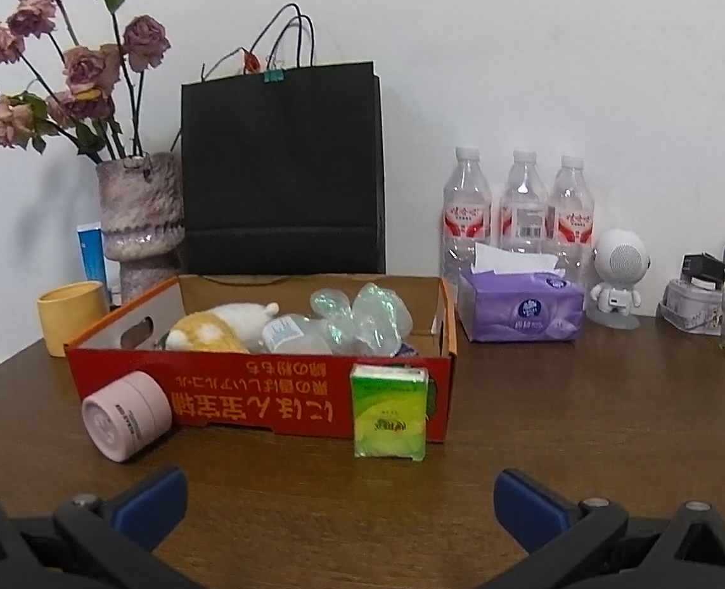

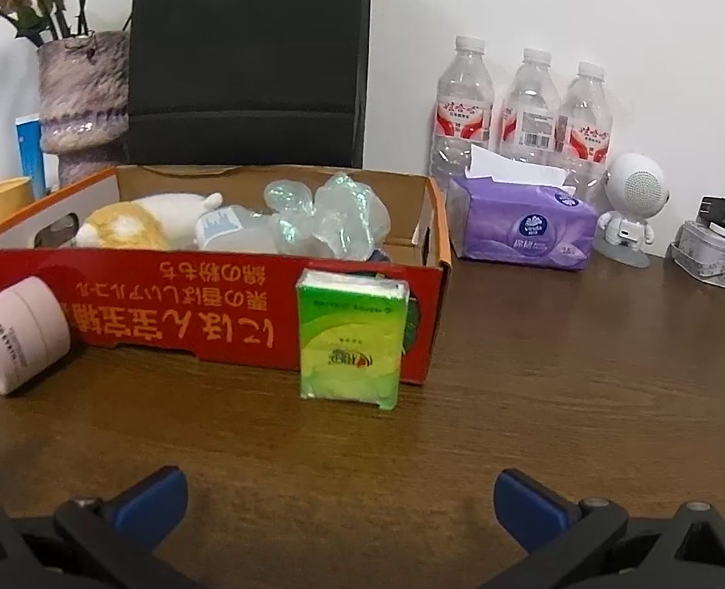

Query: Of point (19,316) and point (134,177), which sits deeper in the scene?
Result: point (134,177)
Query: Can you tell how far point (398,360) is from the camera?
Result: around 22.3cm
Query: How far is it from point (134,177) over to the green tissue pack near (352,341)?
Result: around 36.0cm
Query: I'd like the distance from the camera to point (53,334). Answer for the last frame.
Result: around 22.8cm
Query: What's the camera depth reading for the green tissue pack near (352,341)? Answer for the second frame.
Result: around 22.1cm
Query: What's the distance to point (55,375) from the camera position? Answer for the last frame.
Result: around 24.0cm
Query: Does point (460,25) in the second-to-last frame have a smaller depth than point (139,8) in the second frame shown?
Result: no
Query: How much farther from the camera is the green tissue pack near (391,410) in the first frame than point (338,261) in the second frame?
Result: 7.9cm
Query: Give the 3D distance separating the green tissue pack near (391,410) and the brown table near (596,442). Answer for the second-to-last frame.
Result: around 17.4cm
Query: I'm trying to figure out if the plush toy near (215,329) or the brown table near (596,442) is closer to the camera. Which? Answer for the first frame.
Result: the brown table
